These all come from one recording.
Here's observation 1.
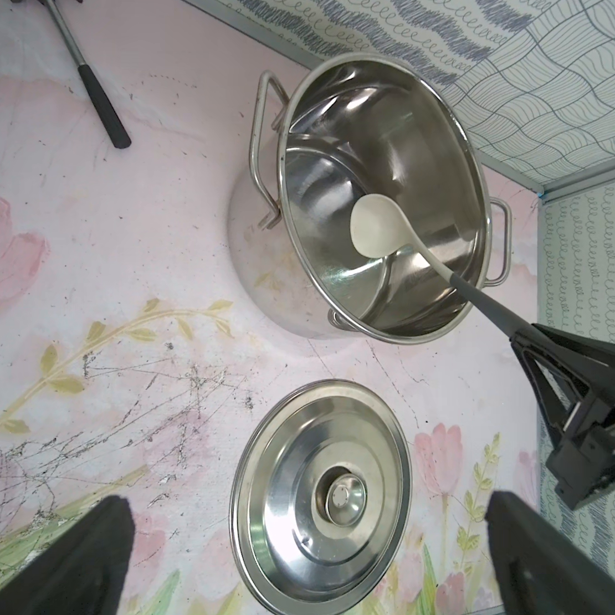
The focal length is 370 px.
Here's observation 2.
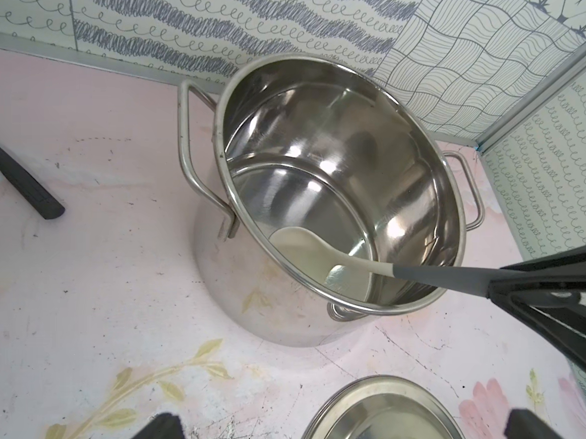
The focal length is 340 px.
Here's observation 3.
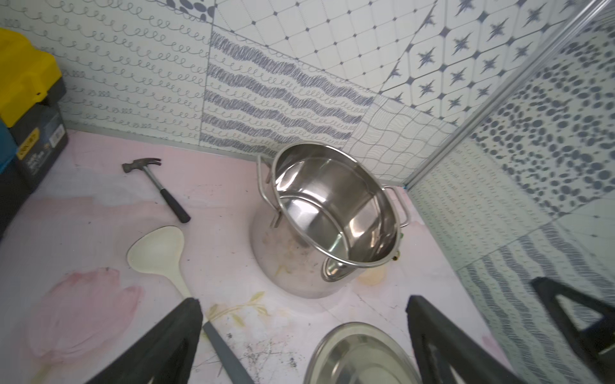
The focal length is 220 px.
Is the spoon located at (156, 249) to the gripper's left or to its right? Left.
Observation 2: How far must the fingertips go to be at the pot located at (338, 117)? About 0.384 m.
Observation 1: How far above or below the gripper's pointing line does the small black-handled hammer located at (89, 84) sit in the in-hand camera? Looks like 0.104 m up.
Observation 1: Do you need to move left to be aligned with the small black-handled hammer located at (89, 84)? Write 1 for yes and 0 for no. 1
